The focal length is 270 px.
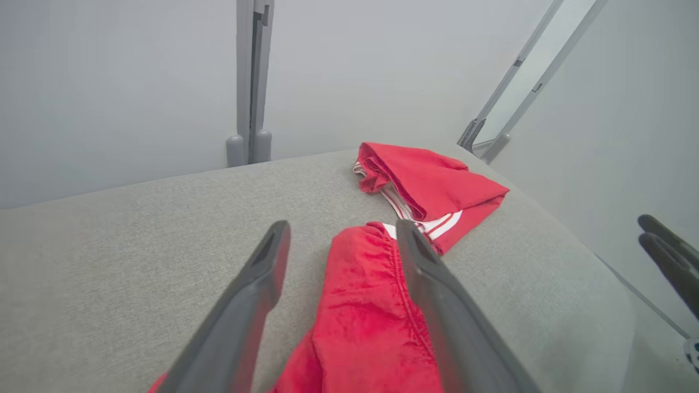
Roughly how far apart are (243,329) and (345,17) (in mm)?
660

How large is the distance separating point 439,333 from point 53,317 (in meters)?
0.274

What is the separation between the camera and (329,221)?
323mm

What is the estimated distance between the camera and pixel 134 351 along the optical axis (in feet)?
0.605

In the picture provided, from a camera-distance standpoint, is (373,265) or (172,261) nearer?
(373,265)

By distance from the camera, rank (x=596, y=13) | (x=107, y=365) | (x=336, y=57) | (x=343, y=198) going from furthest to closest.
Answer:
(x=596, y=13), (x=336, y=57), (x=343, y=198), (x=107, y=365)

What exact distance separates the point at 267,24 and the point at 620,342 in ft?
2.449

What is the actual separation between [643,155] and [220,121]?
3.814 feet

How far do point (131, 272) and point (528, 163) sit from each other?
124.9 cm

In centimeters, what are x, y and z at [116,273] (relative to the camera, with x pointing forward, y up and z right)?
(22.1, -5.5, -19.8)

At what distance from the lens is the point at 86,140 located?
0.443 m

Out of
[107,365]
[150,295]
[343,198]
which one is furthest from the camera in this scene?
[343,198]

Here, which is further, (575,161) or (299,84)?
(575,161)

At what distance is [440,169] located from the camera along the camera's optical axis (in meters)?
0.408

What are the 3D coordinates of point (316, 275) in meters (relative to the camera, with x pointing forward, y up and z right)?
(0.266, -0.067, -0.032)

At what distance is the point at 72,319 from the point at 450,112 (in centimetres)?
115.2

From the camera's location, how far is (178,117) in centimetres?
51.0

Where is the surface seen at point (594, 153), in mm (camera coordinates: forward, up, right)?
(856, 183, 815)

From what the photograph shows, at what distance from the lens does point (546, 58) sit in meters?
0.977

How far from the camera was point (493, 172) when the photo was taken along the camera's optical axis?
56.8cm

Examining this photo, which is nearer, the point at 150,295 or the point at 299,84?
the point at 150,295

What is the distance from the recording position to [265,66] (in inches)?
21.40

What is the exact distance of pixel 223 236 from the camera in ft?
0.895
